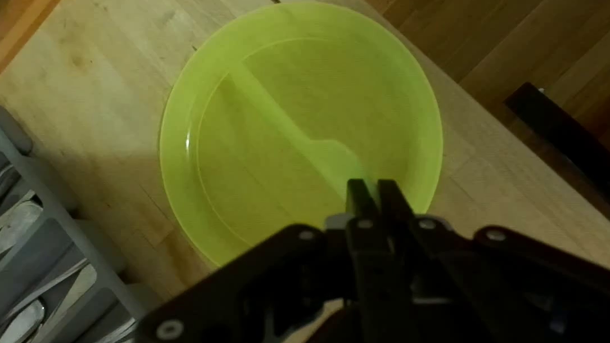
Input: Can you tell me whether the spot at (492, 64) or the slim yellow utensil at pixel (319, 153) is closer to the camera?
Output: the slim yellow utensil at pixel (319, 153)
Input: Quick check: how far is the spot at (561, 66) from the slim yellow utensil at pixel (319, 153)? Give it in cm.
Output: 106.1 centimeters
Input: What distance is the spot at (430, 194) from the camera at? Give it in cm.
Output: 24.5 centimeters
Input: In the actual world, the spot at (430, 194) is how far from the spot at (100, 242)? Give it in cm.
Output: 22.4 centimeters
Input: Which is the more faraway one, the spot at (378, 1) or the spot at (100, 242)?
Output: the spot at (378, 1)
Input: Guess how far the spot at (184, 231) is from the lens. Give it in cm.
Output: 27.5 centimeters
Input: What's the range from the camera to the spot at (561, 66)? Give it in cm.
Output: 107.5 centimeters
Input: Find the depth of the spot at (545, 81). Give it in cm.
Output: 108.2 centimeters
